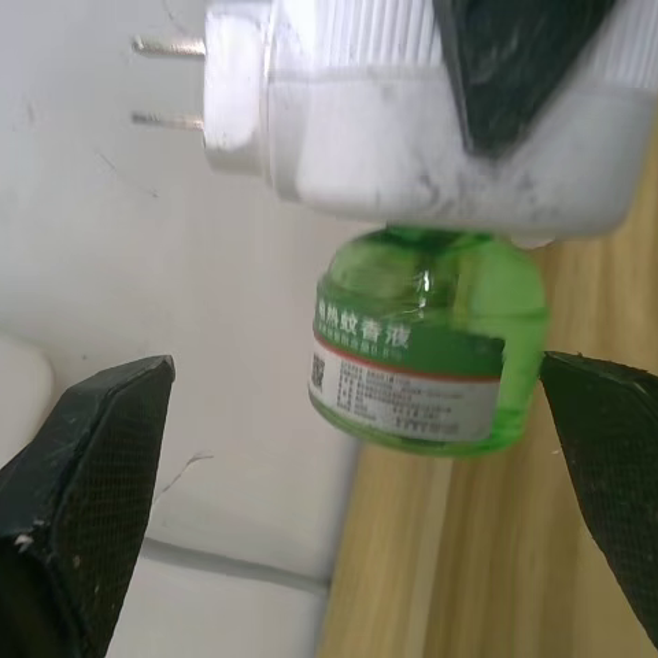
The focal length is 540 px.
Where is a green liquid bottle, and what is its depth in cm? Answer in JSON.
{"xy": [422, 343], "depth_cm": 8.6}
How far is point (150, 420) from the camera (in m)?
0.085
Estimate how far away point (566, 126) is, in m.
0.061
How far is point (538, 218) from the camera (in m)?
0.065
